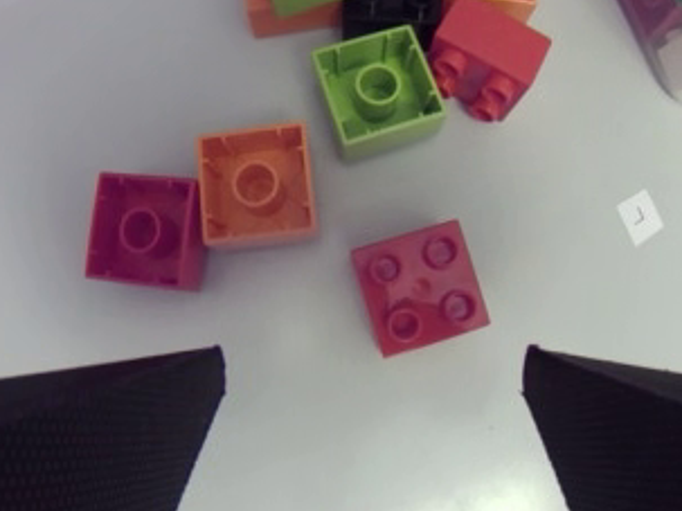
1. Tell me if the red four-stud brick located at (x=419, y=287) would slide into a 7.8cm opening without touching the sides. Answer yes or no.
yes
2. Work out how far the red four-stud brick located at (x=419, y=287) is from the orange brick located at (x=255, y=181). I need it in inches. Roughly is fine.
2in
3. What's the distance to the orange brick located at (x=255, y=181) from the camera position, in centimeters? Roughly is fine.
15cm
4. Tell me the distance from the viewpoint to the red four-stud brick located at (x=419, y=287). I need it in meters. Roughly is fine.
0.14m
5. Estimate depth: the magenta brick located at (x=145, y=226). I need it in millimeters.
140mm
